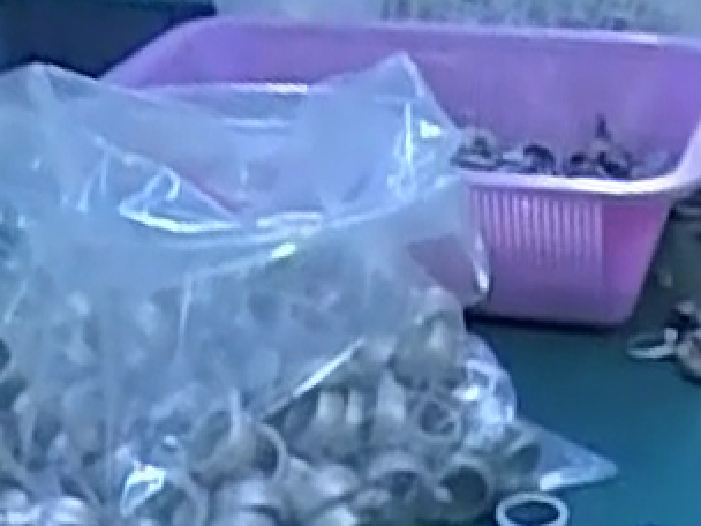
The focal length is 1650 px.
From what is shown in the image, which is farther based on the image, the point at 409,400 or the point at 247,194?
the point at 247,194

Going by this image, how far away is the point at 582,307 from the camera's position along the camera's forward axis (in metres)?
0.699

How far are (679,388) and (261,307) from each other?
0.185 metres

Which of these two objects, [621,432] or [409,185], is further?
[621,432]

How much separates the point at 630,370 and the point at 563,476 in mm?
89

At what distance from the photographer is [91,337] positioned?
589mm

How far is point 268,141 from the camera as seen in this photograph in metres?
0.655

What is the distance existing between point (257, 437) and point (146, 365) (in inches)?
2.22

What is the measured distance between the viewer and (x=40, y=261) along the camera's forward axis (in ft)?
1.608

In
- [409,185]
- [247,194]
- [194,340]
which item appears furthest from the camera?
[247,194]

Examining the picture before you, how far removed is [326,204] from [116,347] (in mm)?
91

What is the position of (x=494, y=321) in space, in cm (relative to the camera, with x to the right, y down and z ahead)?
(6.3, 2.6, 72.2)

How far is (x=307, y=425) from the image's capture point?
1.872 ft

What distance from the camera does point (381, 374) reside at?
1.946 ft

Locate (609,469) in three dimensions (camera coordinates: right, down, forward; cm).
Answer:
(9.6, 7.7, 60.6)

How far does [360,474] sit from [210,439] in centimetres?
5.2

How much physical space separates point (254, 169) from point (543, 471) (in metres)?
0.166

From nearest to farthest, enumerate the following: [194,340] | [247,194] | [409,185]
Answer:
[409,185] < [194,340] < [247,194]

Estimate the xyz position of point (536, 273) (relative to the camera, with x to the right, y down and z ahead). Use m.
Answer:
(0.078, 0.004, 0.693)

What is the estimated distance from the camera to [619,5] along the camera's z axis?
96.3 centimetres

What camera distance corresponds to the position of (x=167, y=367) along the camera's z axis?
1.921 feet

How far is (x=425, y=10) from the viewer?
973 mm
